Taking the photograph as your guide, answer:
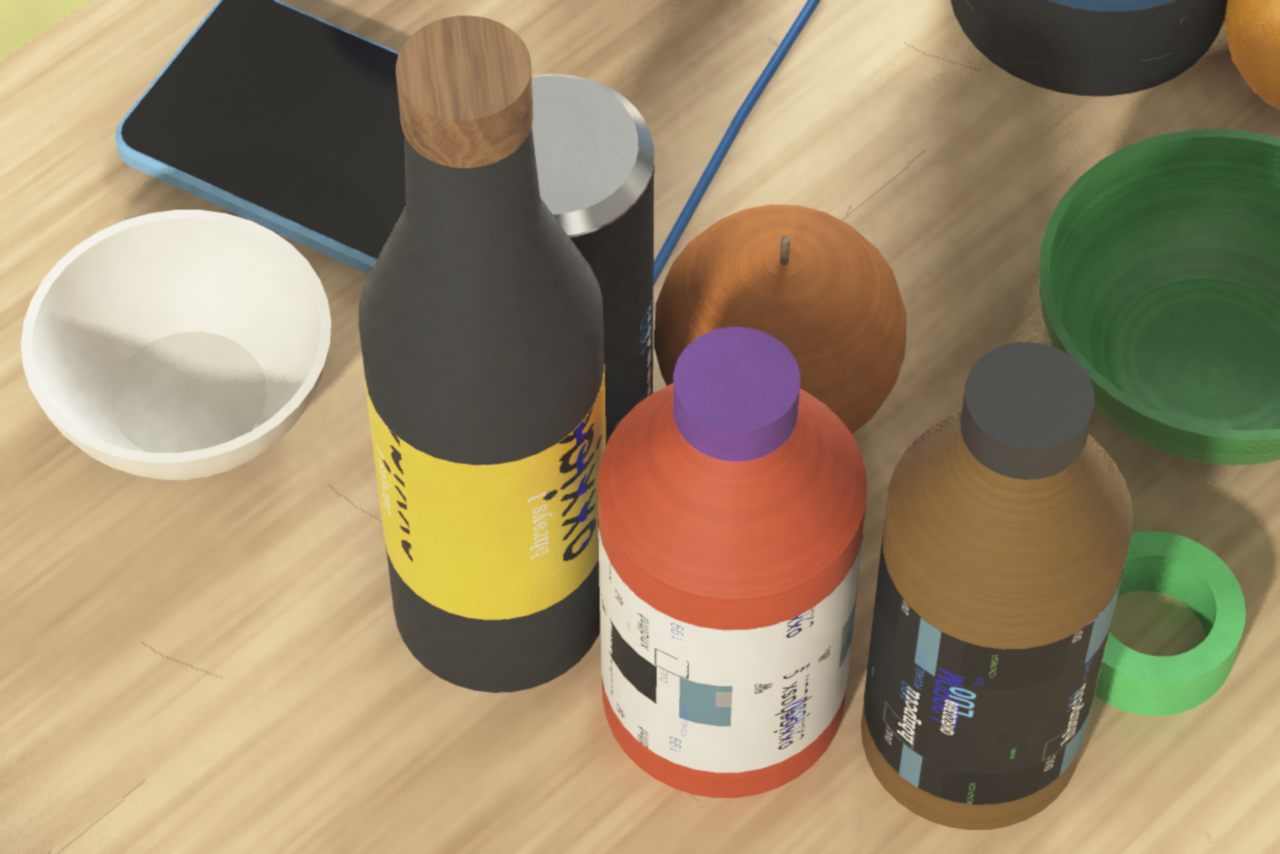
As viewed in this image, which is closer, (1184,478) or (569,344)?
(569,344)

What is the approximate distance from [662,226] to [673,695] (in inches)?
7.72

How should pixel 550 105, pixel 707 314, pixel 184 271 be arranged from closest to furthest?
1. pixel 550 105
2. pixel 707 314
3. pixel 184 271

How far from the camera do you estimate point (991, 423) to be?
76.4 centimetres

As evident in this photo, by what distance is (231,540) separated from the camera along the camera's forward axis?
36.94 inches

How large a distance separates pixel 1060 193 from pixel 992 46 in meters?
0.055

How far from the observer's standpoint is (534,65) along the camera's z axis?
1.034 metres

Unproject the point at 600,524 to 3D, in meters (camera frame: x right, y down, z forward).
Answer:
(-0.010, 0.024, 0.829)

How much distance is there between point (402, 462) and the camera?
0.828m

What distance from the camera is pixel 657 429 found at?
2.649 feet

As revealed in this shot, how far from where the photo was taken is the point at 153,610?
0.926 m

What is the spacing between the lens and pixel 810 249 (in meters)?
0.914

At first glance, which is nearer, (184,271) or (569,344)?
(569,344)

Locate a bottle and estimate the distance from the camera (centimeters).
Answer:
(484,379), 79.0 centimeters

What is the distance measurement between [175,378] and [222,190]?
0.218ft

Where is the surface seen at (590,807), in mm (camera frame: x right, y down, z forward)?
(-13, 102, 892)

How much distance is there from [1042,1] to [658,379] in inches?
6.49

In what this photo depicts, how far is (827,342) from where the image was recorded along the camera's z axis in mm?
905
